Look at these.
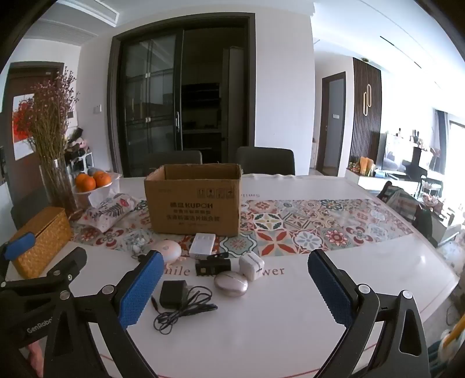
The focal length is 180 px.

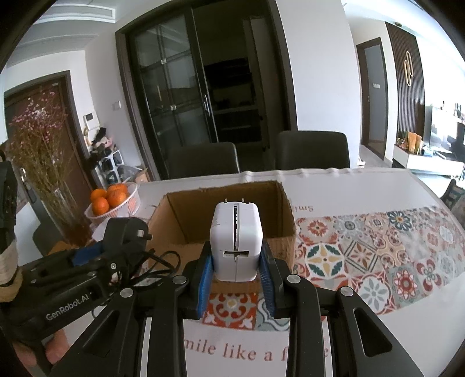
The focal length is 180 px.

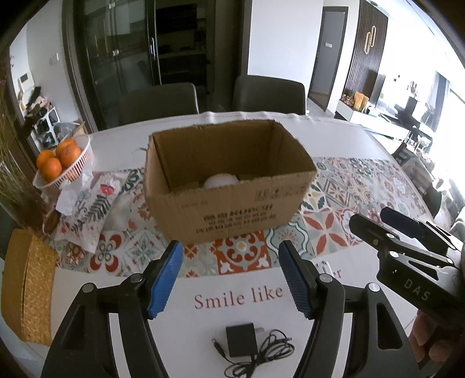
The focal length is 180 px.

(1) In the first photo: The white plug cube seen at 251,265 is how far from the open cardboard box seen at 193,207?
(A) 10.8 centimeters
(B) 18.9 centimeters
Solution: (B)
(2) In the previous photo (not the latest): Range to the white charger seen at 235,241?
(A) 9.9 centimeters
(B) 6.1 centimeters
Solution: (A)
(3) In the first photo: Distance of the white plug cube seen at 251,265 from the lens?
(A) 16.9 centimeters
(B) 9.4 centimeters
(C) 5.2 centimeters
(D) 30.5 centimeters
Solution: (D)
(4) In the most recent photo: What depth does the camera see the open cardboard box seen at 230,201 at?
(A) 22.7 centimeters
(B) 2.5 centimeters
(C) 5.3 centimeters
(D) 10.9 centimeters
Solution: (A)
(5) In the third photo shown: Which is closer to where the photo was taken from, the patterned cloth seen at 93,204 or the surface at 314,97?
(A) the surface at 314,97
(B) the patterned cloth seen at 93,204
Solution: (B)
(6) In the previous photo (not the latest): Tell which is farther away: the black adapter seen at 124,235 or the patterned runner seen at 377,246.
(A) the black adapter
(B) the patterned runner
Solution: (B)
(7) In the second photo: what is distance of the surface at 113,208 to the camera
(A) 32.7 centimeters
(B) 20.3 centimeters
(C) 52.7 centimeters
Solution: (C)
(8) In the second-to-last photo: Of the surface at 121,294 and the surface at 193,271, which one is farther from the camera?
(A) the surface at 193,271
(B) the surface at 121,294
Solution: (A)
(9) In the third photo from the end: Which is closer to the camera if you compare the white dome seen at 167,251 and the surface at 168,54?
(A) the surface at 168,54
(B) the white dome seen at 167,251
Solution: (B)
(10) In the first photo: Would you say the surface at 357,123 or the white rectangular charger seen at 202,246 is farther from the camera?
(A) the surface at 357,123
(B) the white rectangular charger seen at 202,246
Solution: (A)
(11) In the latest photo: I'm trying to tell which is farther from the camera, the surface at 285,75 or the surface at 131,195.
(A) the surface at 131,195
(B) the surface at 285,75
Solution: (B)
